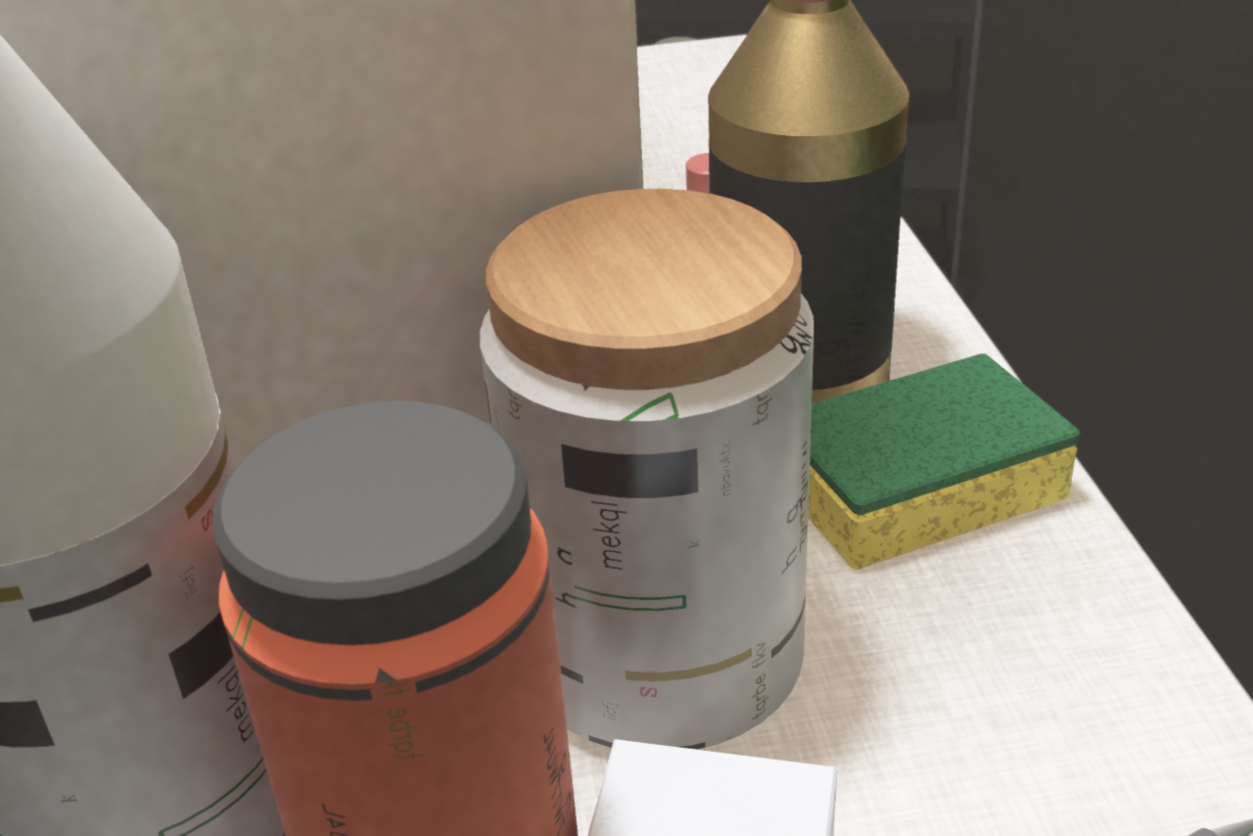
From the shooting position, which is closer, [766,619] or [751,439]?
[751,439]

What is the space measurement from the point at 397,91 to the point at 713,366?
0.107 metres

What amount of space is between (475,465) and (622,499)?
3.35 inches

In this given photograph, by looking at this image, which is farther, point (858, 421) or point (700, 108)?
point (700, 108)

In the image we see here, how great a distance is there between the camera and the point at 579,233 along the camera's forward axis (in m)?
0.373

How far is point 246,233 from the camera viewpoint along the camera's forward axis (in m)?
0.364

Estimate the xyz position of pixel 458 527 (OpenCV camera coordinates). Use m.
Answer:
(-0.030, 0.020, 0.258)

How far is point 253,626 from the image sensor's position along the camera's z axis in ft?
0.866

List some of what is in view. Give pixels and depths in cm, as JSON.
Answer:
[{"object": "sponge", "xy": [933, 459], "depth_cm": 46.9}]

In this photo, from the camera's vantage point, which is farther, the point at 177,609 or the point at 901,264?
the point at 901,264

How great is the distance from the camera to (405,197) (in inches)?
14.85

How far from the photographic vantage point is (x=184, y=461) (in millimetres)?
279

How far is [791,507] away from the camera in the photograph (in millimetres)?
378

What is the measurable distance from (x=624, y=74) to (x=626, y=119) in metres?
0.013

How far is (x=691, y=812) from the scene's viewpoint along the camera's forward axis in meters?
0.317

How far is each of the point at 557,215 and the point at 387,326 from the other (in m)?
0.057

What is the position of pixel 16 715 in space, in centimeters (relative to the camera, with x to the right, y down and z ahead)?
(-12.0, 5.8, 28.3)

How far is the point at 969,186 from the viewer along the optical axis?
235.7 cm
